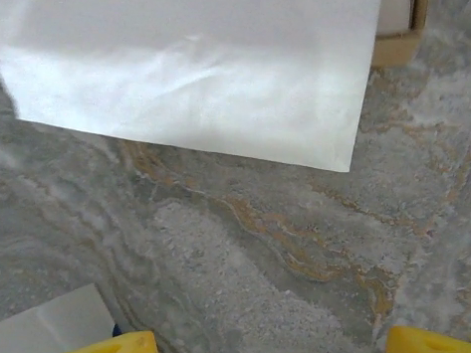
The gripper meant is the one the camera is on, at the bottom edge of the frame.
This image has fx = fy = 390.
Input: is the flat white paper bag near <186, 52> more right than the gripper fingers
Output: no
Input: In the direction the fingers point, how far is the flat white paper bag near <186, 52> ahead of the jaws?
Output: About 13.2 cm, forward only.
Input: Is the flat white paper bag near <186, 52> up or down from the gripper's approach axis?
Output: Move the gripper up.
